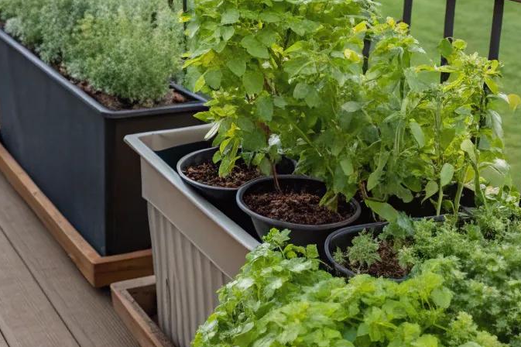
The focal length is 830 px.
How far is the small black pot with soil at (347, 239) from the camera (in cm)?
144.5
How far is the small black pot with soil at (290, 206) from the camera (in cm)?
166.4
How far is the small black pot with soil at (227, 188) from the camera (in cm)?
182.3
